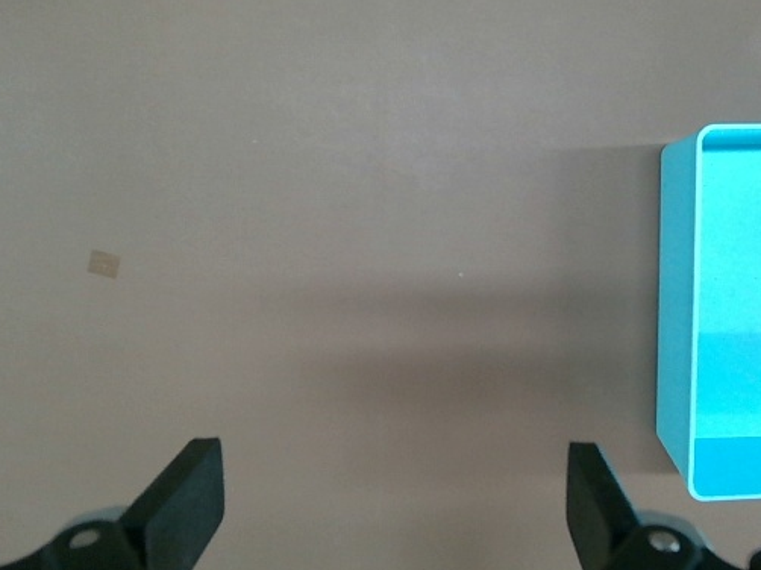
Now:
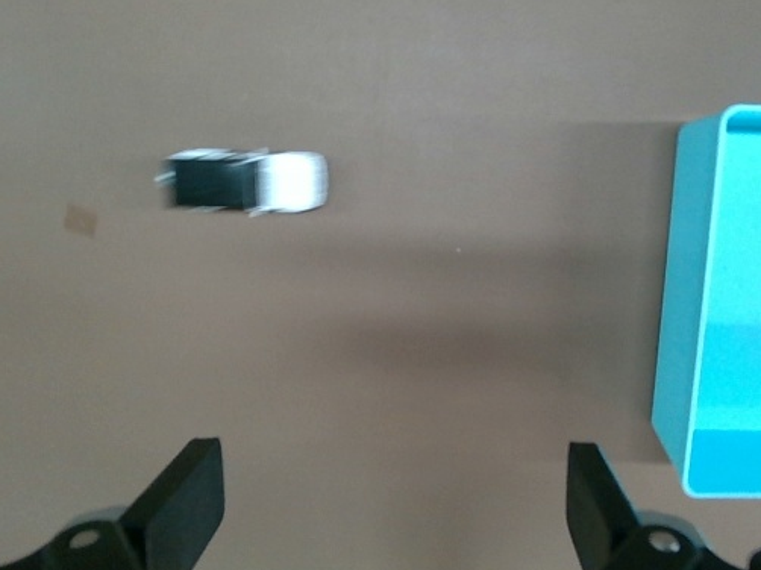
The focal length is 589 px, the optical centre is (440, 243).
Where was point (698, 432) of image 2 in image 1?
[699, 440]
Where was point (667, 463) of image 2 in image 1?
[675, 472]
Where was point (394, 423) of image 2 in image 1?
[407, 446]
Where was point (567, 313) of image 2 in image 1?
[568, 330]
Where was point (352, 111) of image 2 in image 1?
[354, 150]
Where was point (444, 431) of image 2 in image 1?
[456, 451]
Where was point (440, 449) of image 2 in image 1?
[453, 469]
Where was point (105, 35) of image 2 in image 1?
[124, 92]
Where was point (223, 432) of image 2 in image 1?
[243, 463]
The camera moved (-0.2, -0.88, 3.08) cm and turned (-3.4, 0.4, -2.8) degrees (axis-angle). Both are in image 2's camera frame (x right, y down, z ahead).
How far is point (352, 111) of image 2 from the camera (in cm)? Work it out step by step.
Same point in image 1: (354, 150)
Lens distortion: small
With the camera's turn undone = (354, 150) rotated by (3.4, -0.4, 2.8) degrees = (354, 109)
Disparity in x = 354 - 352 = 2 px, too small to triangulate
Depth ≈ 53.1 cm
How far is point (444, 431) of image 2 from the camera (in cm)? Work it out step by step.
Same point in image 1: (456, 451)
Lens distortion: small
With the camera's turn undone = (456, 451) rotated by (3.4, -0.4, 2.8) degrees = (442, 413)
Disparity in y = 413 - 431 = -18 px
Pixels from centre = 413 - 243 = 170 px
Depth = (focal length * move down - pixels from centre * move ahead) / disparity = (589 * (-0.88) - 170 * 3.08) / (-18) = (-518.32 - 523.6) / (-18) = -1041.92 / (-18) = 57.9 cm
